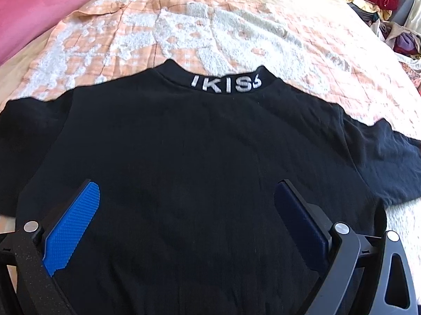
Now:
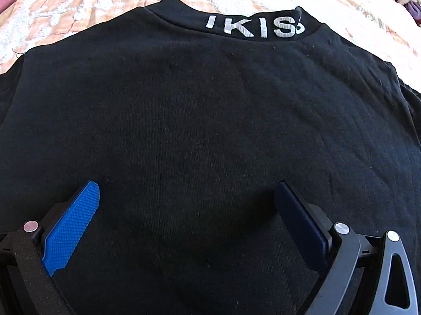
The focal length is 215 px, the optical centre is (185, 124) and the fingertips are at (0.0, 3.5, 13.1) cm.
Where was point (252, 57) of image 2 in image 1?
[218, 105]
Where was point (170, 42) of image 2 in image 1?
[168, 94]
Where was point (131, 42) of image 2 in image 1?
[144, 92]
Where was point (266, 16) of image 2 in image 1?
[231, 77]
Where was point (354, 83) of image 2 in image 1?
[294, 120]
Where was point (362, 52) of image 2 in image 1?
[308, 97]
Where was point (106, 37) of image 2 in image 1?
[128, 86]
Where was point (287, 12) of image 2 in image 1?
[246, 73]
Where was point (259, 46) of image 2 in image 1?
[224, 98]
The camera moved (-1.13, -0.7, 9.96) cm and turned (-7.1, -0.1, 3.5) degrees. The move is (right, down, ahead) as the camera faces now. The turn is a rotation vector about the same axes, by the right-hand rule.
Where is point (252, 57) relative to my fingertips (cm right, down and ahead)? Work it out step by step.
Match in image 1: (218, 105)
Lens distortion: too large to triangulate
Depth by eye ≈ 13.8 cm
Right of the camera ≈ 4.6 cm
Down from the camera ≈ -4.6 cm
From the fingertips = (right, down, depth) - fingertips = (4.6, -4.6, 13.8) - (0.0, 3.5, 13.1) = (4.6, -8.1, 0.7) cm
If I closed now, would that point be between the fingertips? no
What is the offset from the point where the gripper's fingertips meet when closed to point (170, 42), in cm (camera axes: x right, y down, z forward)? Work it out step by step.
Match in image 1: (168, 94)
Lens distortion: too large to triangulate
Depth by eye ≈ 14.0 cm
Right of the camera ≈ -1.0 cm
Down from the camera ≈ -5.6 cm
From the fingertips = (right, down, depth) - fingertips = (-1.0, -5.6, 14.0) - (0.0, 3.5, 13.1) = (-1.0, -9.1, 0.9) cm
If I closed now, would that point be between the fingertips? no
